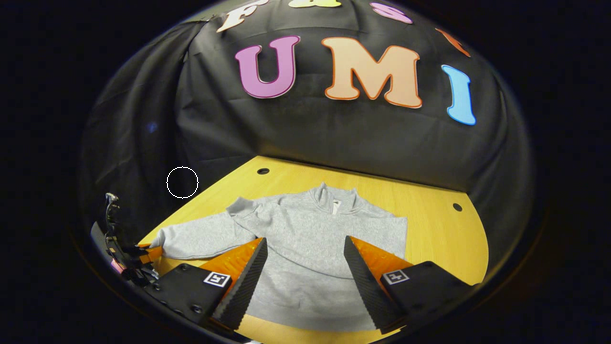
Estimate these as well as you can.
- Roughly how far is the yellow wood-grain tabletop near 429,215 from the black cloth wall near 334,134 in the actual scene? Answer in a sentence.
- That's roughly 52.2 cm.
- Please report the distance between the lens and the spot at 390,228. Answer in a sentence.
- I'd estimate 36.0 cm.
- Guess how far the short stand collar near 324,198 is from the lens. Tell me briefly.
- 49.8 cm.
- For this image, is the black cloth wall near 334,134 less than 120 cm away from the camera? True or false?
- True
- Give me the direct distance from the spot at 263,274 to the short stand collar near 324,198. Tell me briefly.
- Somewhere around 32.7 cm.
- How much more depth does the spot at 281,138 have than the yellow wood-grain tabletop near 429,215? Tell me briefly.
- 25.2 cm, approximately.
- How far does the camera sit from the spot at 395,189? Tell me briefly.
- 55.8 cm or so.
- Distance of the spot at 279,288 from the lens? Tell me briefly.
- Approximately 22.4 cm.
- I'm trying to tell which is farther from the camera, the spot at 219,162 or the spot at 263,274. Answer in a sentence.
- The spot at 219,162 is further away.
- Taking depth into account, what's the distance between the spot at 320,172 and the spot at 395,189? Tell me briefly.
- Roughly 33.7 cm in a straight line.
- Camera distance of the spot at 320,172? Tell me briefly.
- Roughly 65.9 cm.
